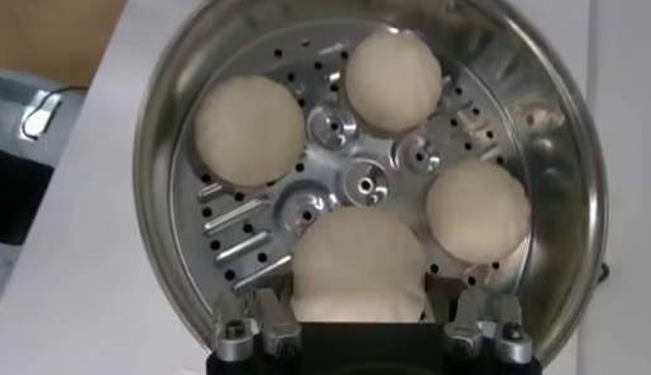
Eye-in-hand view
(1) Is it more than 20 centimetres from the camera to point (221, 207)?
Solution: yes
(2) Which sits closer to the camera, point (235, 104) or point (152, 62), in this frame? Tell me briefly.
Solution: Point (235, 104), it seems.
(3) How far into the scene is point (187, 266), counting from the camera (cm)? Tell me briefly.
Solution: 27.6 centimetres.
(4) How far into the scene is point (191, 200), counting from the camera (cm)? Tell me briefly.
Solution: Somewhere near 29.2 centimetres.
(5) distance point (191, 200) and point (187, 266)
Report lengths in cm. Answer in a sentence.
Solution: I get 4.6 centimetres.
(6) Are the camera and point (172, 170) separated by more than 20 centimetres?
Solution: yes
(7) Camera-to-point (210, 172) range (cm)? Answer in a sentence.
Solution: The depth is 30.0 centimetres.
